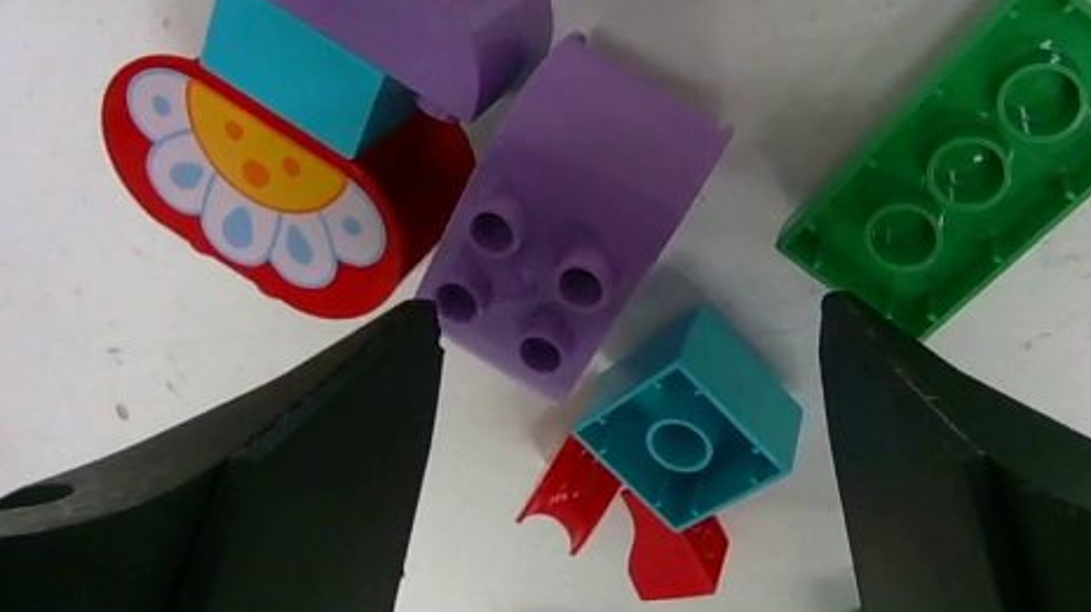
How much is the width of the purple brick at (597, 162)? 0.03 m
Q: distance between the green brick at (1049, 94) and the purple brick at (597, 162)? 0.07 m
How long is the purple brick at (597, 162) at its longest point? 0.05 m
